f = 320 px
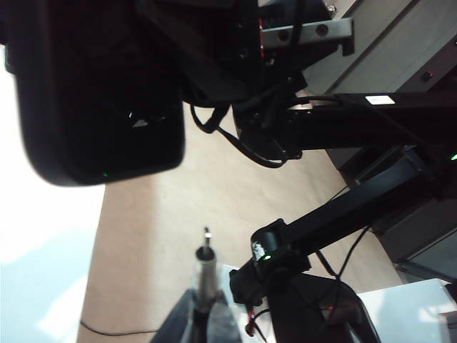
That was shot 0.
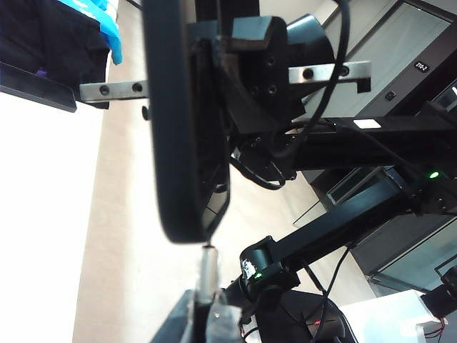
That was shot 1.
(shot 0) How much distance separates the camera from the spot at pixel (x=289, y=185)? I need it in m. Around 2.89m
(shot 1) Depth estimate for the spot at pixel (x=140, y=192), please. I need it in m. Around 1.87m
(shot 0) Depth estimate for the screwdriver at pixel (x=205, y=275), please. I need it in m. Around 0.10m
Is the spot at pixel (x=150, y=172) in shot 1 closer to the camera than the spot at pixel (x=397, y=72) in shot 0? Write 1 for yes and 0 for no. 1
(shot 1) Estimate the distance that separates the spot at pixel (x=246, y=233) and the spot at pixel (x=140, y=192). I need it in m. Around 0.79m
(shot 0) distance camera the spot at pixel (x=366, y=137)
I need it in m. Around 0.32m
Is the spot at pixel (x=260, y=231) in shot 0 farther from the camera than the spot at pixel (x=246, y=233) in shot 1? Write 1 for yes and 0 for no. 0
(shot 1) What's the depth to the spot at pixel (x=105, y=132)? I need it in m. Around 2.05m
